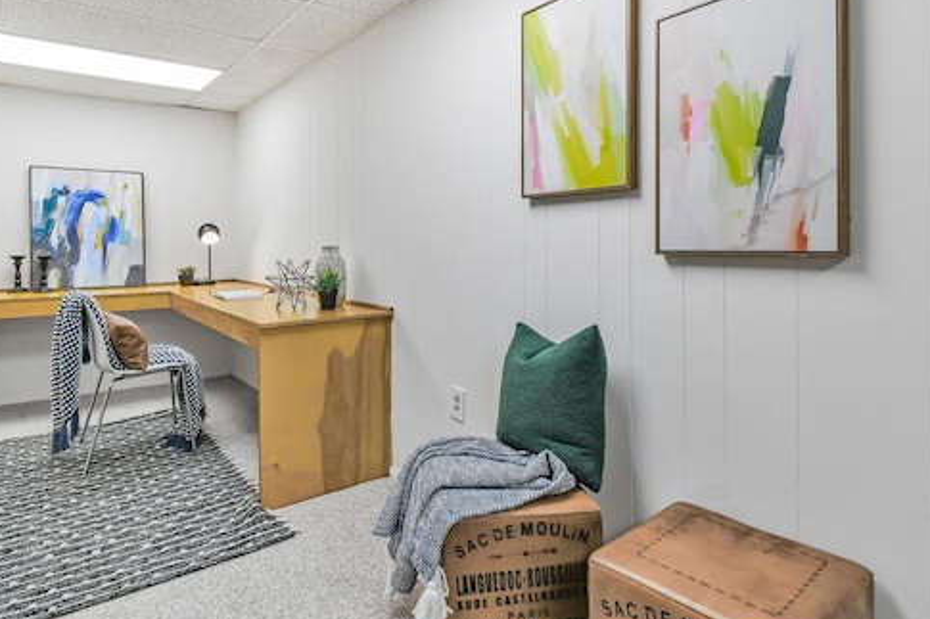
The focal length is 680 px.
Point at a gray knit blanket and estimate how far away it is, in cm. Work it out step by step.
Pixel: (457, 499)
Edges: (388, 543), (547, 451)
Apparent span = √((547 − 388)² + (543 − 451)²) = 184 px
Actual span ≈ 44.0 cm
Depth = focal length × actual span / apparent span = 680 × 44.0 / 184 = 162.6 cm
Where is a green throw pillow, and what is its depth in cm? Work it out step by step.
Pixel: (557, 399)
Edges: (526, 324), (587, 487)
Apparent span = √((587 − 526)² + (487 − 324)²) = 174 px
Actual span ≈ 43.7 cm
Depth = focal length × actual span / apparent span = 680 × 43.7 / 174 = 170.8 cm
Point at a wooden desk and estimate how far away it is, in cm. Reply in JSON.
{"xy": [292, 374], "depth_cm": 239.7}
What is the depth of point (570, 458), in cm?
166.9
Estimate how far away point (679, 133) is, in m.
1.625
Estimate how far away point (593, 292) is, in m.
1.842
